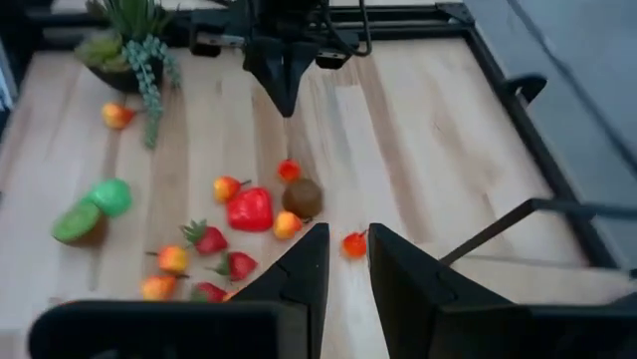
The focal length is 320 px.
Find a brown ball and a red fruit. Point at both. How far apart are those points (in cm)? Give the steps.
Brown ball: at (304, 192), depth ~ 38.8 cm
Red fruit: at (249, 208), depth ~ 38.0 cm
Difference across the image ~ 6.7 cm
Depth difference = 38.8 - 38.0 = 0.8 cm
Straight-line distance = sqrt(difference across the image**2 + depth difference**2) = sqrt(6.7**2 + 0.8**2) = 6.7 cm
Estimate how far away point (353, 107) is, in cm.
50.0
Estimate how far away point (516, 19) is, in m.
2.441
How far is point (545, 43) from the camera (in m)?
2.324
